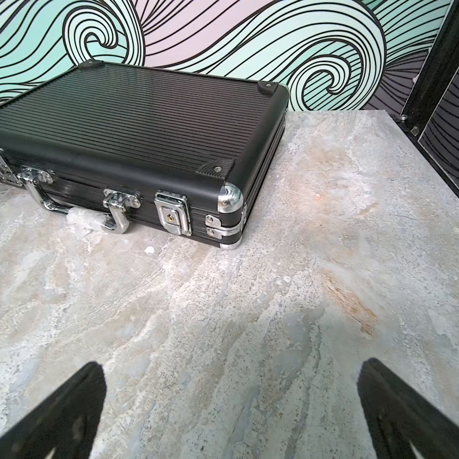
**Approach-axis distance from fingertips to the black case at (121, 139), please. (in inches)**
7.3 in

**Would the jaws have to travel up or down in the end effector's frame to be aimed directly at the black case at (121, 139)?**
up

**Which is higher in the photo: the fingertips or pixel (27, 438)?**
the fingertips

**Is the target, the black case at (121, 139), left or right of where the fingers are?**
left

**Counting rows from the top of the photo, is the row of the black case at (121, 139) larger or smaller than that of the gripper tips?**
smaller

